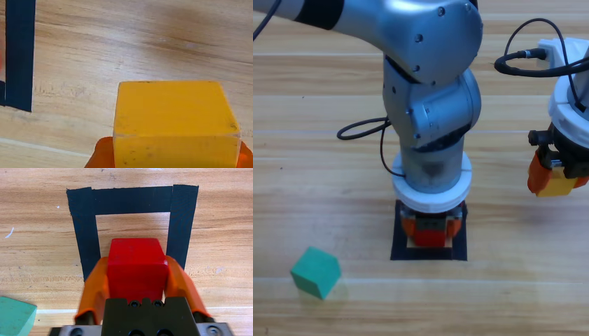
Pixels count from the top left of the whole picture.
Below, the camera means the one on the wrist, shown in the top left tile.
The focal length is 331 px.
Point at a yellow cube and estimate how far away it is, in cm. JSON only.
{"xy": [176, 134], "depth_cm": 10.9}
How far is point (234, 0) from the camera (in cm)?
20.8
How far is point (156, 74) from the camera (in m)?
0.23
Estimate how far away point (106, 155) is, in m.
0.12
